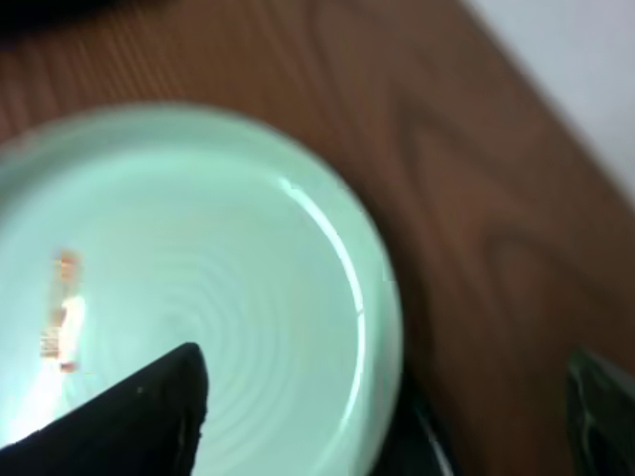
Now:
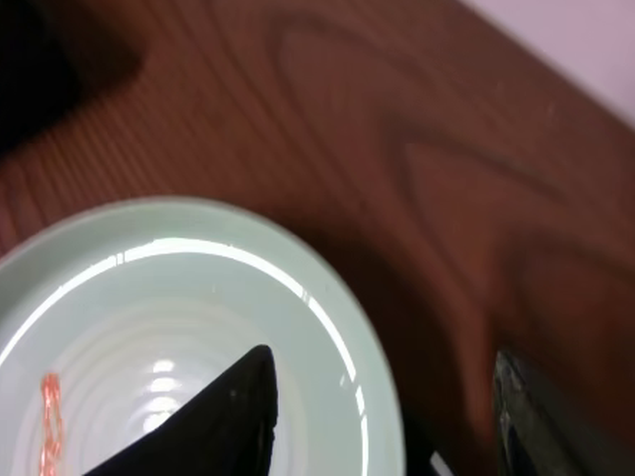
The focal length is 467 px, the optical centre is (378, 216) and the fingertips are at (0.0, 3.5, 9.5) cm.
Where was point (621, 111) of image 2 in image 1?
[592, 142]
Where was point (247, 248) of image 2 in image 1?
[281, 175]
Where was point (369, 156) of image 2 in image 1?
[382, 127]
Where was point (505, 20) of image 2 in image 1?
[516, 45]
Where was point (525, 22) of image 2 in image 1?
[534, 51]
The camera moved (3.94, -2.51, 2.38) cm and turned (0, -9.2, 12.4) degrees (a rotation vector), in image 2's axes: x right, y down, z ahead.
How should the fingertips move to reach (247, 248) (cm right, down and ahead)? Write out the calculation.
In image 1: (281, 175)
Lens distortion: small
Without the rotation = (281, 175) rotated by (0, 9.2, -12.4) degrees = (350, 189)
Parallax in x = 350 - 247 = 103 px
Pixels from centre = 350 - 378 = -28 px
Depth = (focal length * move right - pixels from centre * move ahead) / parallax = (467 * 3.94 - (-28) * 2.38) / 103 = (1839.98 - (-66.64)) / 103 = 1906.62 / 103 = 18.5 cm
Right of the camera = (x - centre x) * depth / focal length = (247 - 378) * 18.5 / 467 = -5.2 cm
Down from the camera = (y - centre y) * depth / focal length = (248 - 216) * 18.5 / 467 = 1.3 cm
Offset = (right, down, depth) - fingertips = (-5.2, 1.3, 18.5) - (0.0, 3.5, 9.5) = (-5.2, -2.2, 9.0) cm
Between the fingers? no
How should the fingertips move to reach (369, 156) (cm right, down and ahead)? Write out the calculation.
In image 1: (382, 127)
Lens distortion: small
Without the rotation = (382, 127) rotated by (0, 9.2, -12.4) degrees = (438, 119)
Parallax in x = 438 - 369 = 69 px
Pixels from centre = 438 - 378 = 60 px
Depth = (focal length * move right - pixels from centre * move ahead) / parallax = (467 * 3.94 - 60 * 2.38) / 69 = (1839.98 - 142.8) / 69 = 1697.18 / 69 = 24.6 cm
Right of the camera = (x - centre x) * depth / focal length = (369 - 378) * 24.6 / 467 = -0.5 cm
Down from the camera = (y - centre y) * depth / focal length = (156 - 216) * 24.6 / 467 = -3.2 cm
Offset = (right, down, depth) - fingertips = (-0.5, -3.2, 24.6) - (0.0, 3.5, 9.5) = (-0.5, -6.7, 15.1) cm
Between the fingers? no
